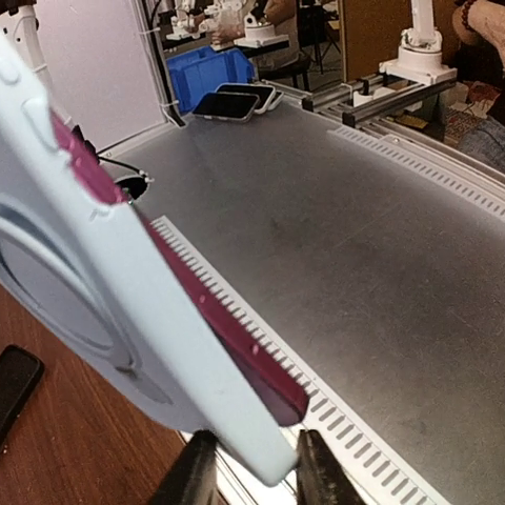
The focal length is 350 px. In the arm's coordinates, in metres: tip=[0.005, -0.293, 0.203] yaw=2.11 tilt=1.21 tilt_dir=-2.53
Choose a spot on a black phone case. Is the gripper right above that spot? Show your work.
Black phone case: at (1, 397)
Going straight down, the gripper lands at: (256, 447)
Error right in the image ~ -0.326 m
Error up in the image ~ 0.082 m
Image right, in the arm's axes = (cos(yaw), sin(yaw)) = (cos(2.11), sin(2.11)) = (-0.513, 0.858)
Image up, in the arm's axes = (-sin(yaw), cos(yaw)) = (-0.858, -0.513)
Move = error right * image right + error up * image up = -0.326 * (-0.513, 0.858) + 0.082 * (-0.858, -0.513) = (0.097, -0.322) m
Target = tip + move = (0.005, -0.293) + (0.097, -0.322) = (0.102, -0.615) m
Distance to move = sqrt(0.097**2 + (-0.322)**2) = 0.336 m
Lined up (within 0.02 m)? 0.336 >= 0.02, so no
